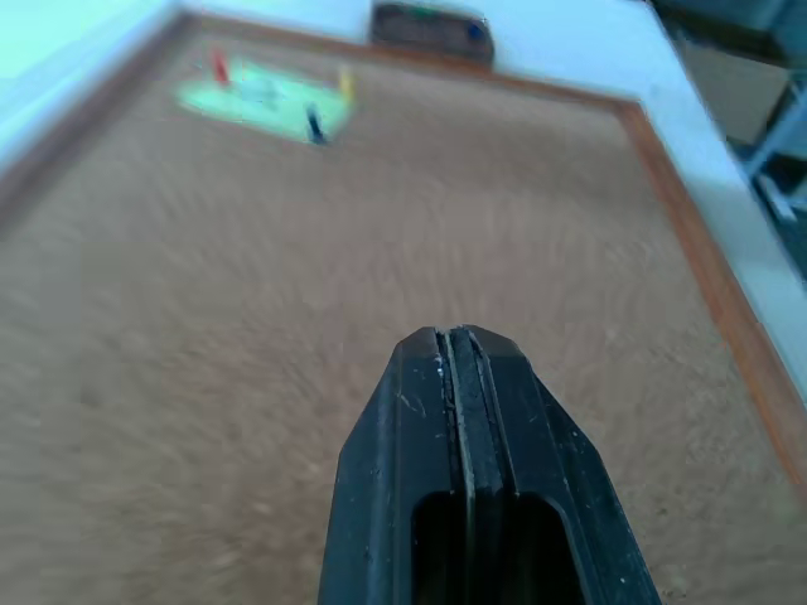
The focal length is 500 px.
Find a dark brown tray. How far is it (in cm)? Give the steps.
Position in the image: (428, 22)
Opposite edges: (371, 19), (493, 43)
Size in the image = √((493 − 371)² + (43 − 19)²) = 124 px
Actual size ≈ 9.5 cm
Distance = focal length × actual size ÷ size in the image = 500 × 9.5 ÷ 124 = 38.3 cm
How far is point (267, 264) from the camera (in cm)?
19.1
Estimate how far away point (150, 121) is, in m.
0.243
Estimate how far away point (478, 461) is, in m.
0.061
